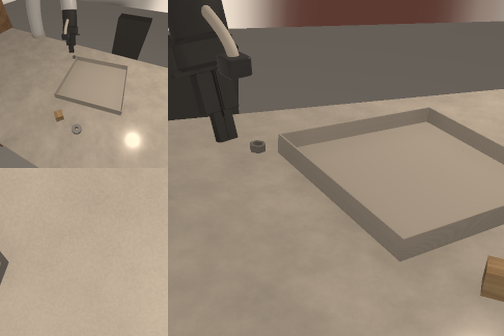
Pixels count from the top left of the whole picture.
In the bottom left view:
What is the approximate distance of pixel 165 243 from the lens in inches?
4.34

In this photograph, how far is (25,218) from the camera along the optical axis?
0.363 feet

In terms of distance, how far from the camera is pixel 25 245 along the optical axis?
0.363ft

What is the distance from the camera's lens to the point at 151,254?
4.34 inches

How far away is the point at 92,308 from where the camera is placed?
11.0 centimetres

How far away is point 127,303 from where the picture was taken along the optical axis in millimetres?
110

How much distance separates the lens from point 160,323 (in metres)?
0.110
